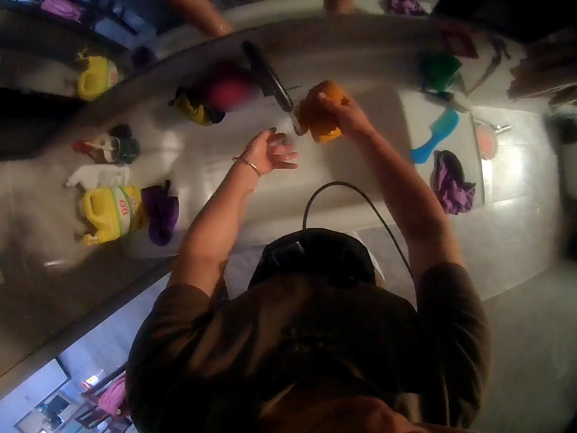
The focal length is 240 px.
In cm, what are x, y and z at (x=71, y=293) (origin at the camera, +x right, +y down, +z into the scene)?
(-60.6, 21.9, 43.8)

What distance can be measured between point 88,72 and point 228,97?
0.438m

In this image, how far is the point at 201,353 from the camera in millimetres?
189

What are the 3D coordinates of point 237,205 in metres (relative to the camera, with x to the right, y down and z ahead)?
(-0.096, -0.022, 0.445)

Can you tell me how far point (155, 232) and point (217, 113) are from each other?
0.375 meters

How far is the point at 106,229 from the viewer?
1.558 feet

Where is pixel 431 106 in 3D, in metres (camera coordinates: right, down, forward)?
(0.404, -0.300, 0.522)

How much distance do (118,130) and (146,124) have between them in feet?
0.324

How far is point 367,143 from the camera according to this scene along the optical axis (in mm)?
411

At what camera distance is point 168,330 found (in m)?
0.210

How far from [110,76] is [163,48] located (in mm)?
178

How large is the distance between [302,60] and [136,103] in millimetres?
501

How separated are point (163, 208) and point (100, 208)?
0.189 meters

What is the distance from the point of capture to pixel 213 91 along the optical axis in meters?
0.497

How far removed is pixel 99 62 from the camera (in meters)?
0.415

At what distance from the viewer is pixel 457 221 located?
1529 millimetres

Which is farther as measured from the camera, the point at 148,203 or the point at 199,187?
the point at 199,187

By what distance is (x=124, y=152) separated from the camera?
1.837ft

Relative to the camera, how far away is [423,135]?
0.540m
